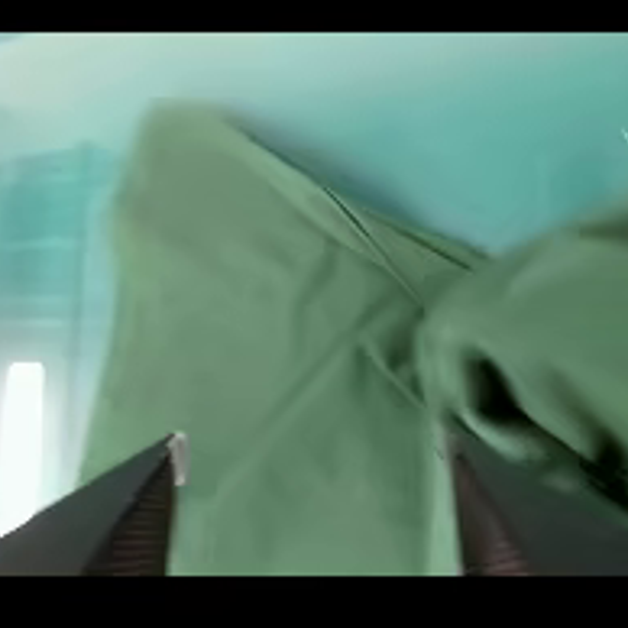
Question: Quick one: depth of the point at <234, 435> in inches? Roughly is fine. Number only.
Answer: 18

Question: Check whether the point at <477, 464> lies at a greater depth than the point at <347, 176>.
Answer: No.

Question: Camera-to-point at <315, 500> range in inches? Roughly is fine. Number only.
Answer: 17

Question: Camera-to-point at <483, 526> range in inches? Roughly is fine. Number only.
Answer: 6

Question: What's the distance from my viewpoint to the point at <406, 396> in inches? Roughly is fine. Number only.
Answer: 17

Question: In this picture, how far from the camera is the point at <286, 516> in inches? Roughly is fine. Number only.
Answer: 17

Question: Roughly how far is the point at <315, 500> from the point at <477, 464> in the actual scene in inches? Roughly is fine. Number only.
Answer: 12

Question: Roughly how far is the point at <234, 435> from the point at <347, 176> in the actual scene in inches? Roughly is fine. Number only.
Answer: 7

